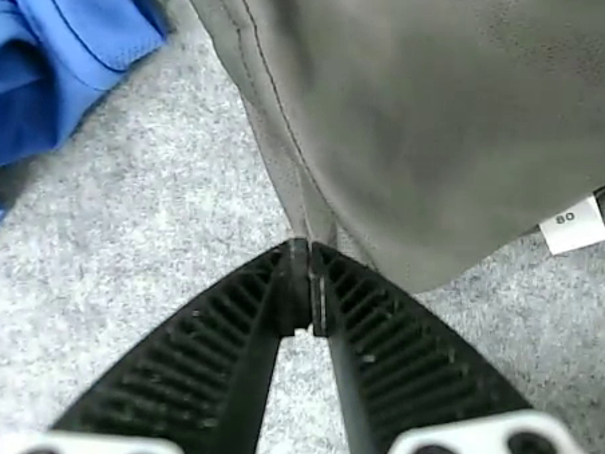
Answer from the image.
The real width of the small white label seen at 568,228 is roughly 1.7 centimetres.
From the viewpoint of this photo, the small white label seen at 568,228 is 17.1 centimetres away.
